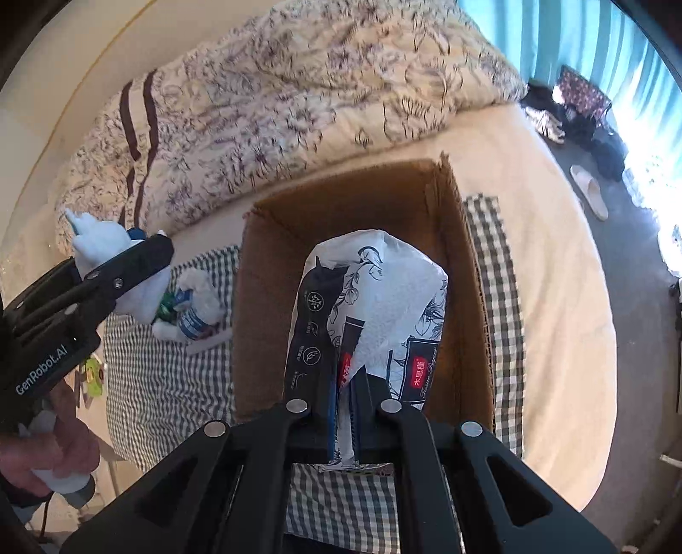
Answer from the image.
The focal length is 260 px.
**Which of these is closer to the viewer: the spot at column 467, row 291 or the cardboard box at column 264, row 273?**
The spot at column 467, row 291.

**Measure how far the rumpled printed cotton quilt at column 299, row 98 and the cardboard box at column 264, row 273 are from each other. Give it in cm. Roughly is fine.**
35 centimeters.

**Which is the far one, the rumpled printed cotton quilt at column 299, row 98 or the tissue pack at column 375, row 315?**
The rumpled printed cotton quilt.

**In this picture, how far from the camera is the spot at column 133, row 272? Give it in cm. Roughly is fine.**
14 centimeters.

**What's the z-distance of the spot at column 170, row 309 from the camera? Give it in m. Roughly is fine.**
0.49 meters.

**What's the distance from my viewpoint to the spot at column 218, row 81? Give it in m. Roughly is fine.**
0.48 meters.

